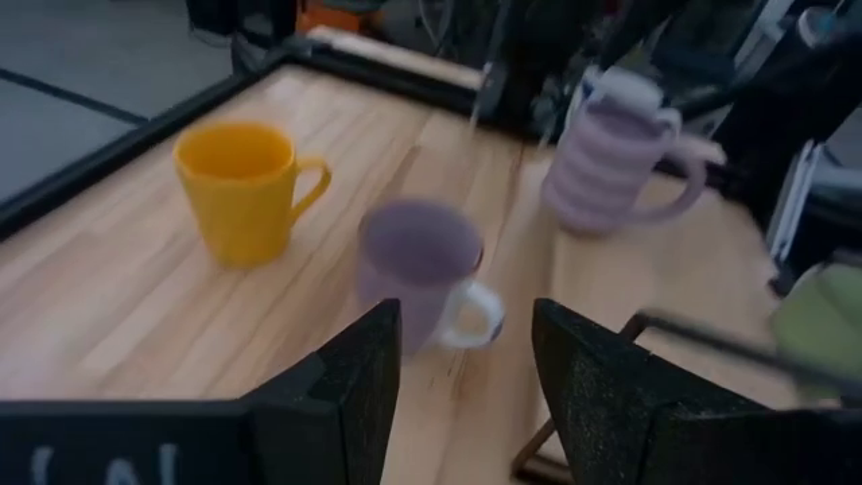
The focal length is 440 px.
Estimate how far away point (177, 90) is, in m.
2.087
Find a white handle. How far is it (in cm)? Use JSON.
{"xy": [493, 314], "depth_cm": 28.9}
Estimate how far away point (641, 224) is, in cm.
45.9
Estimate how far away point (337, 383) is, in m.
0.064
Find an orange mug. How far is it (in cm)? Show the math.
Position in the image: (245, 189)
Edge pixels: (176, 147), (291, 225)
Apparent size = √((291 − 176)² + (225 − 147)²) = 139 px
Real size ≈ 10.6 cm
Distance = focal length × real size ÷ apparent size = 440 × 10.6 ÷ 139 = 33.6 cm
